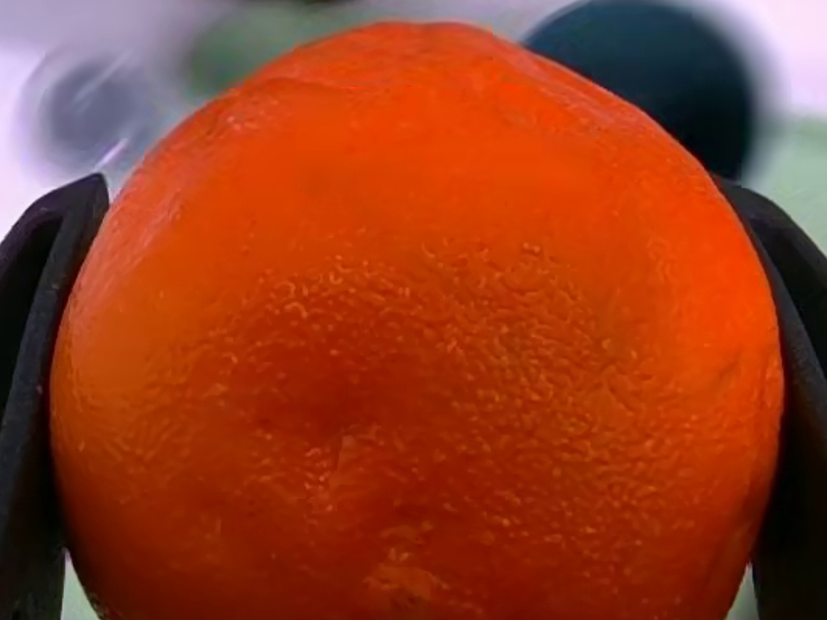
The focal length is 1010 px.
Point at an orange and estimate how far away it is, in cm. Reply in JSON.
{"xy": [422, 376], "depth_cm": 7.5}
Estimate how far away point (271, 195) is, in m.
0.080
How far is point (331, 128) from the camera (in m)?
0.082
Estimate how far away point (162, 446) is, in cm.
7.9
